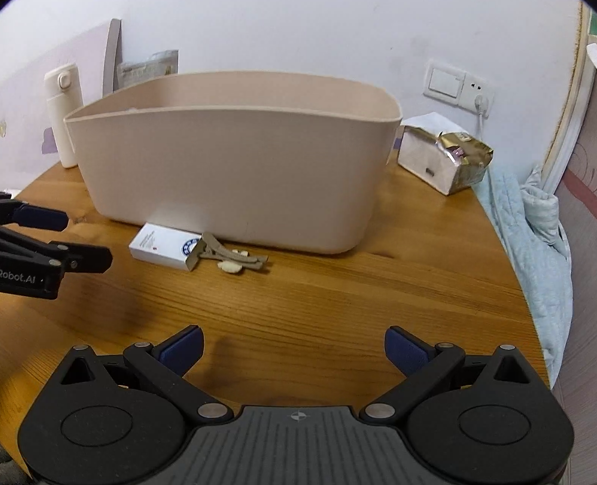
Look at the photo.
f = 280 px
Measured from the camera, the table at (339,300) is 20.2 centimetres away.
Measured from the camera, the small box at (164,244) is 21.2 centimetres away.
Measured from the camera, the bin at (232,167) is 17.6 centimetres away.
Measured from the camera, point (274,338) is 17.4 centimetres away.
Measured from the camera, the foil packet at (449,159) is 32.3 centimetres away.
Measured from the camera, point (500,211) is 41.6 centimetres away.
